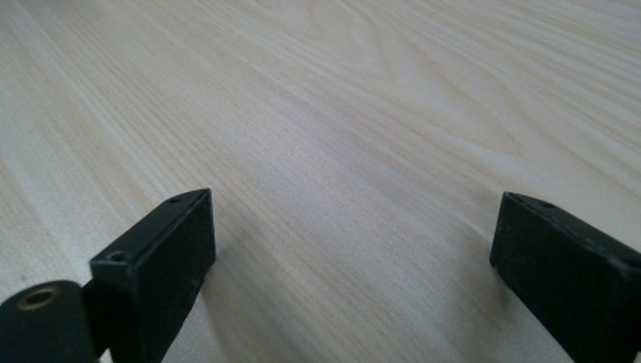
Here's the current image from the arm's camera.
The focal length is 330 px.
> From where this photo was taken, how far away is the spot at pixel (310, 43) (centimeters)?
14.6
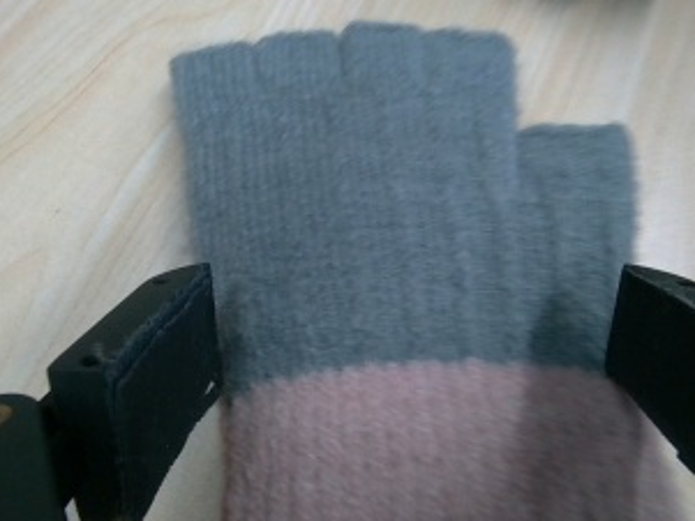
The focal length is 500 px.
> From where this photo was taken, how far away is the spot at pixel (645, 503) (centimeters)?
9.0
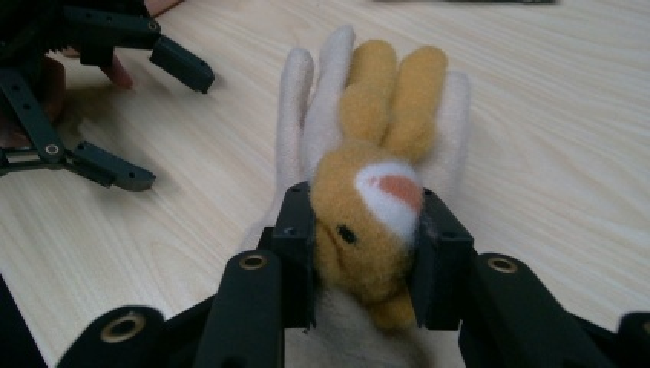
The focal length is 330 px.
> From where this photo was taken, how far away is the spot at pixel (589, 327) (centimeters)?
6.2
